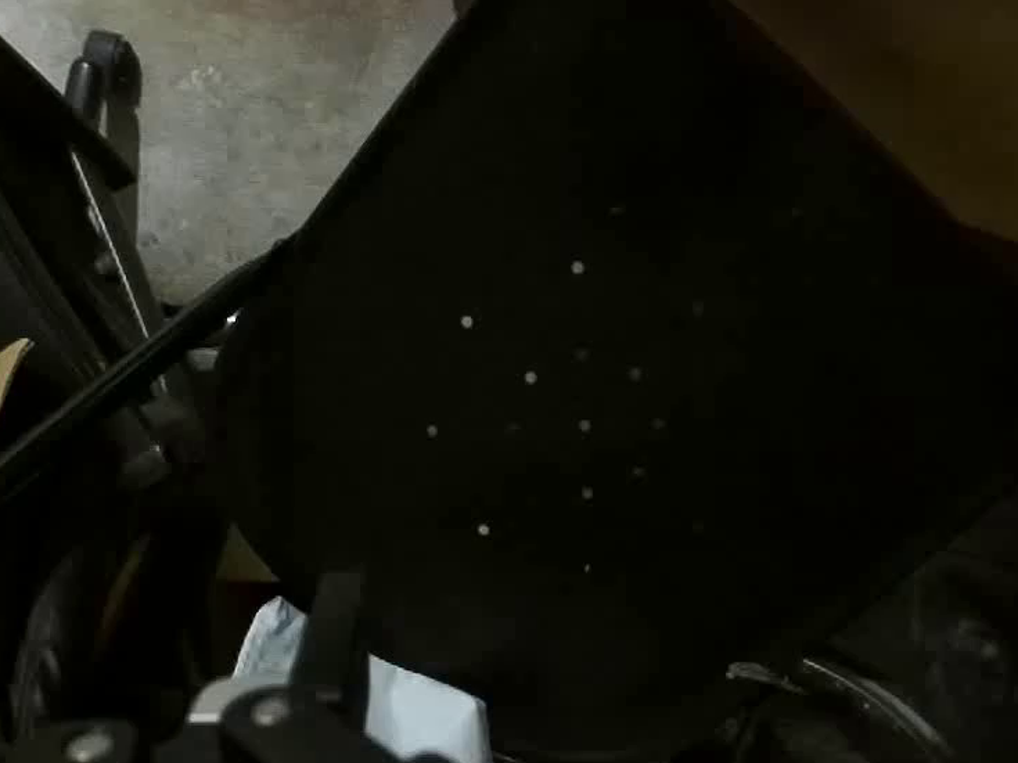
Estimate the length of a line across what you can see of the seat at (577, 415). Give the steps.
Physical size ≈ 39.7 cm
Opposite edges: (377, 623), (853, 130)
Size in the image = √((853 − 377)² + (623 − 130)²) = 685 px
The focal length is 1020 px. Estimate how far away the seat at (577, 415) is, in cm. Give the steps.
Distance from the camera = focal length × physical size ÷ size in the image = 1020 × 39.7 ÷ 685 = 59.1 cm
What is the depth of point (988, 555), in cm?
118.6
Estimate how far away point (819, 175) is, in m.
0.53
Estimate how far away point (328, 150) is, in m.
1.39
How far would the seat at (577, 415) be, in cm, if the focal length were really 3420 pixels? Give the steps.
Distance from the camera = focal length × physical size ÷ size in the image = 3420 × 39.7 ÷ 685 = 198.2 cm
